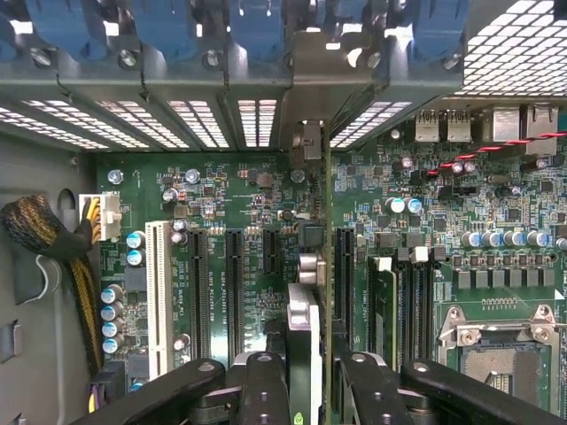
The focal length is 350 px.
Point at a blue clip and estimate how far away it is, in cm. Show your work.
Position in the image: (257, 27)
Edges: (230, 33), (284, 30)
Span in the image = √((284 - 230)² + (33 - 30)²) = 54 px
Actual span ≈ 1.2 cm
Distance from the camera = focal length · actual span / span in the image = 350 · 1.2 / 54 = 7.8 cm
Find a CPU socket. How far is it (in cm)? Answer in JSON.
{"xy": [496, 354], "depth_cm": 20.6}
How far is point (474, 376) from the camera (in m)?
0.205
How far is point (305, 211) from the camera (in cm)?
19.8
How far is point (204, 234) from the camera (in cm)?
19.3
